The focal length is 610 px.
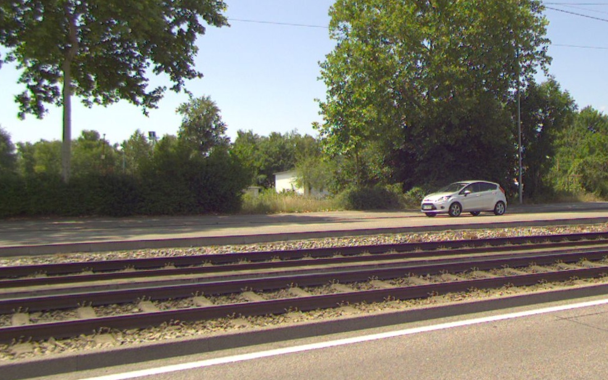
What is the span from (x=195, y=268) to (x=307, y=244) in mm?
3100

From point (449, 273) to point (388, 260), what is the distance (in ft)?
3.67

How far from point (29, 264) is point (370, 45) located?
2340cm

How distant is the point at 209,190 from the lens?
2620cm

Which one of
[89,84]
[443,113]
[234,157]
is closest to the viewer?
[234,157]

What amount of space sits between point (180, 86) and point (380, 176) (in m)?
14.4

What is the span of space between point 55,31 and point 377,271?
16.5 metres

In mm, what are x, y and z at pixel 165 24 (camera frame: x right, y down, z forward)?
(-5621, -6553, 25403)

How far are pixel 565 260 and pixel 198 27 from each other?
18.3m

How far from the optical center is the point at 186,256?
11.2 meters

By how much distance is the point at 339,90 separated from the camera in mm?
29825

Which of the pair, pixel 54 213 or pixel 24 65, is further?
pixel 24 65

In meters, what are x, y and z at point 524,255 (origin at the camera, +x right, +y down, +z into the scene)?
(4.01, 1.14, 10.69)

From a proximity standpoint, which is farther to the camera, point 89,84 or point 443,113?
point 443,113

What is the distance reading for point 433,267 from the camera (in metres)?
9.69

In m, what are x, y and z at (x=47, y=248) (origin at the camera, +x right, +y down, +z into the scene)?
(-4.58, 1.00, 11.53)

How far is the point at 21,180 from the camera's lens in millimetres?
23215

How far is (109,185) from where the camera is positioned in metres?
24.3

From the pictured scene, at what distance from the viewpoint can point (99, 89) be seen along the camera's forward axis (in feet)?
85.1

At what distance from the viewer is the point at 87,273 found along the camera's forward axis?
915cm

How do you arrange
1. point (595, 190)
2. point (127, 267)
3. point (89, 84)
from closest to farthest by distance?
point (127, 267) → point (89, 84) → point (595, 190)

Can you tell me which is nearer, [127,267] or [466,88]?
[127,267]

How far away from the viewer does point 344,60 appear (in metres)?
30.9
